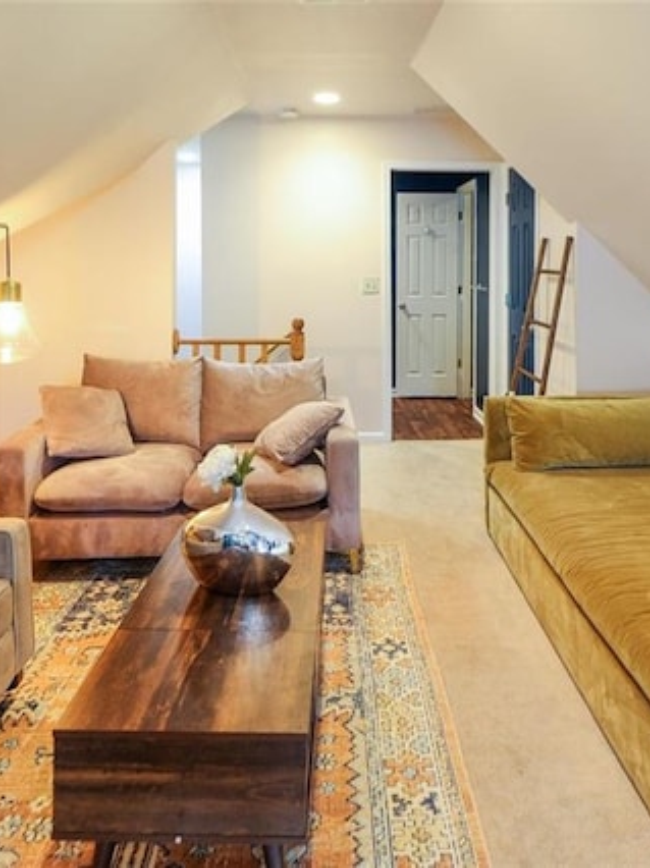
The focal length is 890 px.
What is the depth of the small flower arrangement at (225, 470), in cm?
244.0
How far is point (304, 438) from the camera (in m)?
3.652
